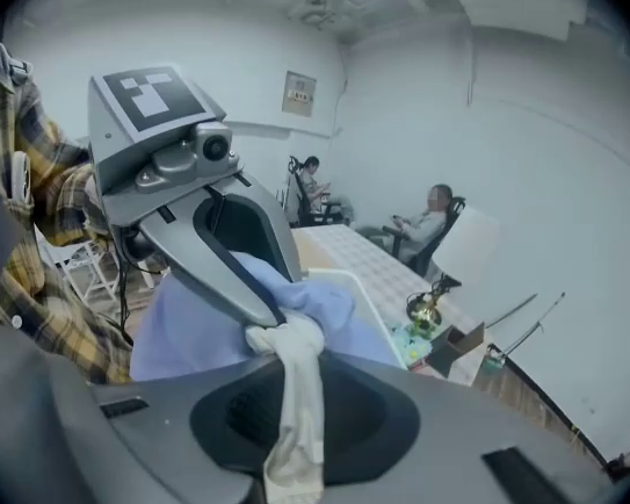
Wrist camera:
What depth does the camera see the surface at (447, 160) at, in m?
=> I'd estimate 1.120 m.
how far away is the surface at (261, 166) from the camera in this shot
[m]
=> It's roughly 1.777 m from the lens.
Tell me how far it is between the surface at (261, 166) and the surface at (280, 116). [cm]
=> Roughly 56.1 cm in a straight line.
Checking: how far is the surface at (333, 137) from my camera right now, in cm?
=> It's 196.8 cm away.
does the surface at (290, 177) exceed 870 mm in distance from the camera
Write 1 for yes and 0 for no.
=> 1
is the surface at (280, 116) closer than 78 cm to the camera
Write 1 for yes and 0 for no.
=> 0
